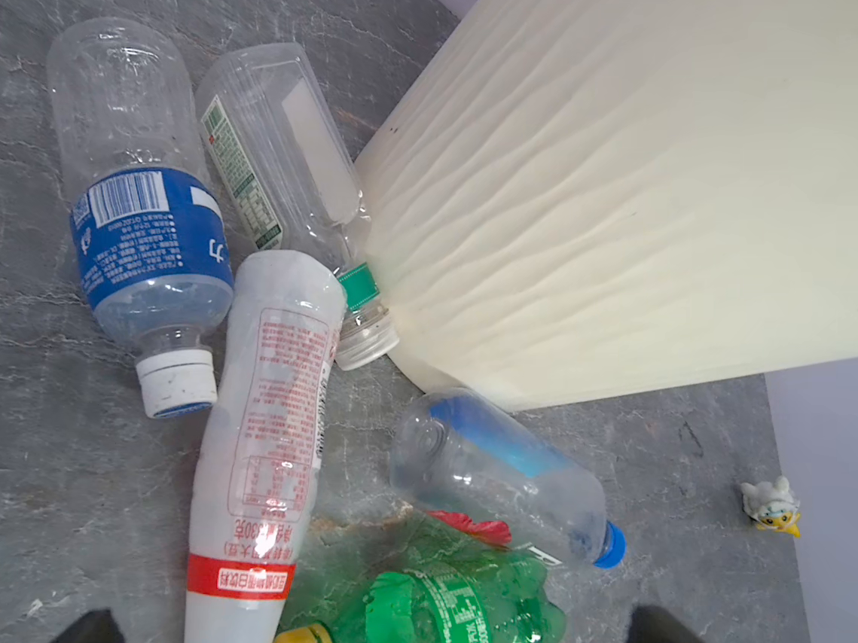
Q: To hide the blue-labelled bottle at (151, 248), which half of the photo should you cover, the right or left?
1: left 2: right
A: 1
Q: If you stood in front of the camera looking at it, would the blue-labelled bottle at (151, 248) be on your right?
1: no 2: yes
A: 2
